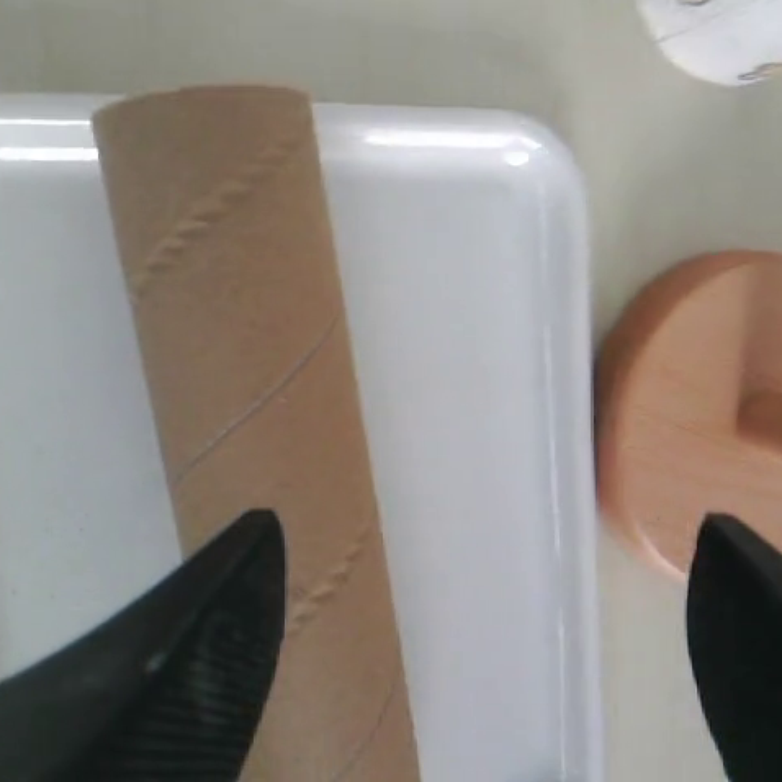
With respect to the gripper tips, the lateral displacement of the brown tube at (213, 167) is 2.4 in to the left.
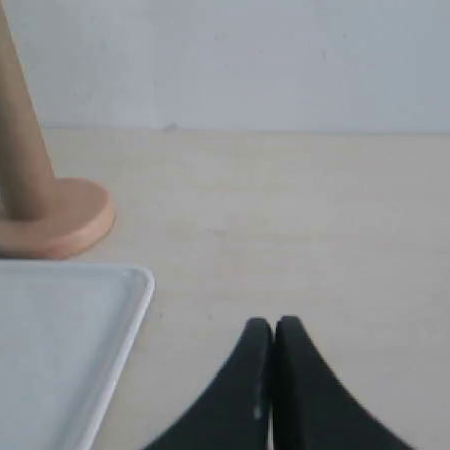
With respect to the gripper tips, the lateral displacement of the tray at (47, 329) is 6.8 in to the left.
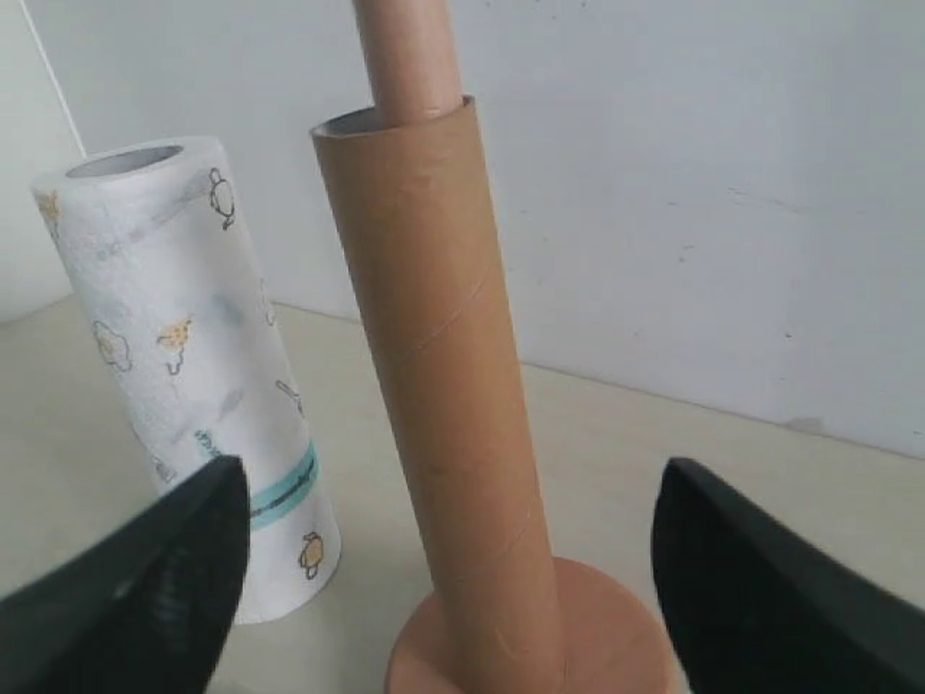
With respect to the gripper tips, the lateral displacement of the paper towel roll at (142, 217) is 5.1 in to the left.
